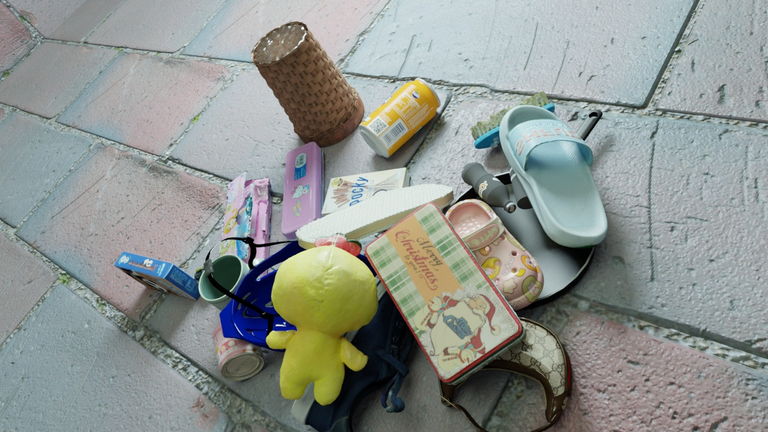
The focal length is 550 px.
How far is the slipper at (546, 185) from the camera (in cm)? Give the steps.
Edges: (533, 105), (569, 247)
Actual size parallel to the image plane ≈ 19.6 cm
Size in the image = sqrt((569 - 533)^2 + (247 - 105)^2) = 146 px
Distance from the camera = focal length * actual size / size in the image = 550 * 19.6 / 146 = 73.8 cm
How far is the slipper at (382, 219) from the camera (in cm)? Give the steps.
Edges: (298, 243), (450, 187)
Actual size parallel to the image plane ≈ 23.9 cm
Size in the image = sqrt((450 - 298)^2 + (243 - 187)^2) = 162 px
Distance from the camera = focal length * actual size / size in the image = 550 * 23.9 / 162 = 81.1 cm
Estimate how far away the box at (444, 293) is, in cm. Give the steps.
Edges: (391, 227), (488, 362)
Actual size parallel to the image plane ≈ 20.2 cm
Size in the image = sqrt((488 - 391)^2 + (362 - 227)^2) = 166 px
Distance from the camera = focal length * actual size / size in the image = 550 * 20.2 / 166 = 66.9 cm
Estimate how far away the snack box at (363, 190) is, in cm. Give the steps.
Edges: (322, 207), (409, 176)
Actual size parallel to the image plane ≈ 16.1 cm
Size in the image = sqrt((409 - 322)^2 + (207 - 176)^2) = 92 px
Distance from the camera = focal length * actual size / size in the image = 550 * 16.1 / 92 = 96.2 cm
